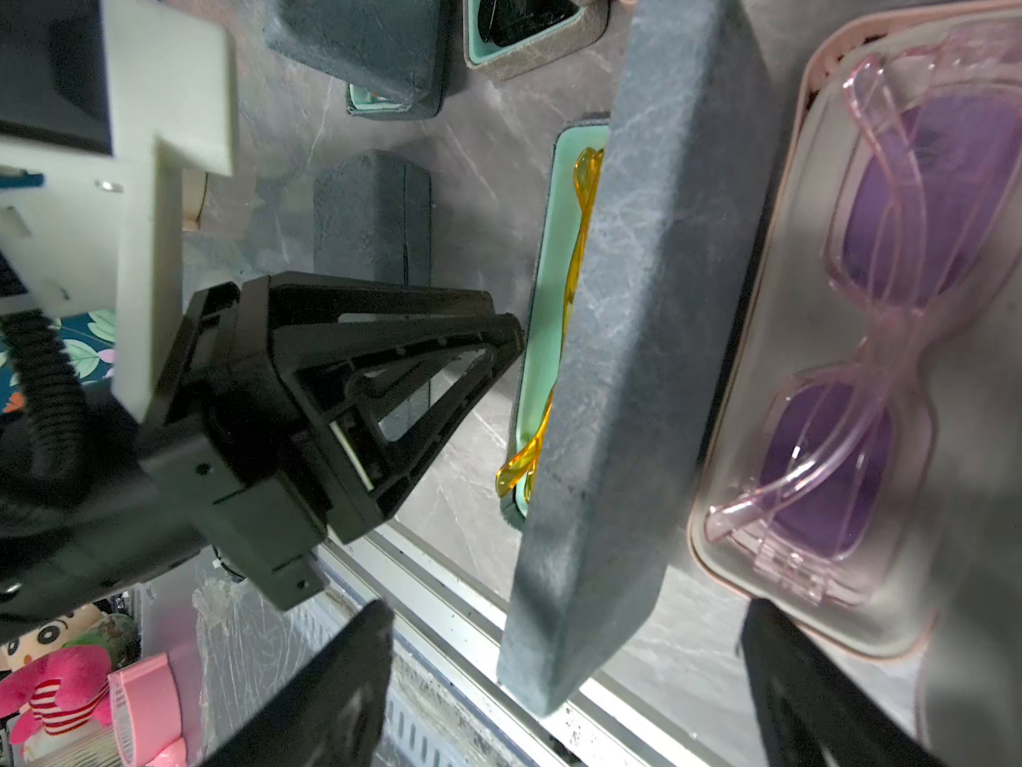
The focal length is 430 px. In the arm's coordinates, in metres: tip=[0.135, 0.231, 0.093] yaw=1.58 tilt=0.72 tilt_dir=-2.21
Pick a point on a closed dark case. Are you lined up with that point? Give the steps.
Closed dark case: pixel (375, 221)
Going straight down, the gripper lands at: (571, 608)
Error right in the image ≈ -0.142 m
Error up in the image ≈ 0.115 m
Image right, in the arm's axes = (cos(yaw), sin(yaw)) = (cos(1.58), sin(1.58)) = (-0.009, 1.000)
Image up, in the arm's axes = (-sin(yaw), cos(yaw)) = (-1.000, -0.009)
Move = error right * image right + error up * image up = -0.142 * (-0.009, 1.000) + 0.115 * (-1.000, -0.009) = (-0.114, -0.143) m
Target = tip + move = (0.135, 0.231) + (-0.114, -0.143) = (0.021, 0.088) m
Length of the move = sqrt((-0.114)^2 + (-0.143)^2) = 0.183 m
Lined up (within 0.02 m)? 0.183 >= 0.02, so no
